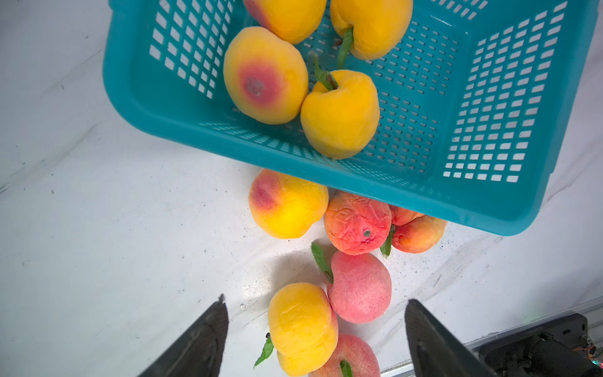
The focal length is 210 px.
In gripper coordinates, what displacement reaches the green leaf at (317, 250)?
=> Right 10 millimetres, down 91 millimetres, forward 135 millimetres
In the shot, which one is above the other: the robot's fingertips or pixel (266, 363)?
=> The robot's fingertips
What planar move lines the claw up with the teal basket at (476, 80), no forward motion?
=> Right 201 millimetres, up 82 millimetres
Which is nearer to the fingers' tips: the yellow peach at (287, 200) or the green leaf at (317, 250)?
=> The yellow peach
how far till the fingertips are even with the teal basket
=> 219 millimetres
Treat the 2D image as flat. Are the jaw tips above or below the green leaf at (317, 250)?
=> Below
